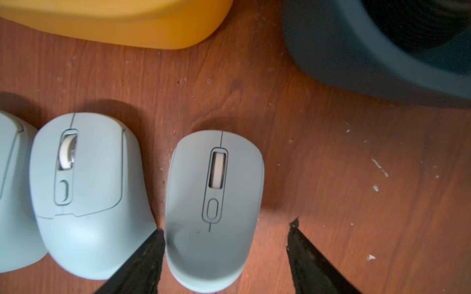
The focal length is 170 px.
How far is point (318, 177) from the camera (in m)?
0.122
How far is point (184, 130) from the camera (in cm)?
11.5
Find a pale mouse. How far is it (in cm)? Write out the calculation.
Pixel: (216, 173)
Endpoints: (165, 207), (257, 216)
Apparent size = √((257 − 165)² + (216 − 207)²) = 92 px
True size ≈ 5.4 cm
Depth = focal length × true size ÷ apparent size = 170 × 5.4 ÷ 92 = 10.0 cm
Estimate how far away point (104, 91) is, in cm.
11.0
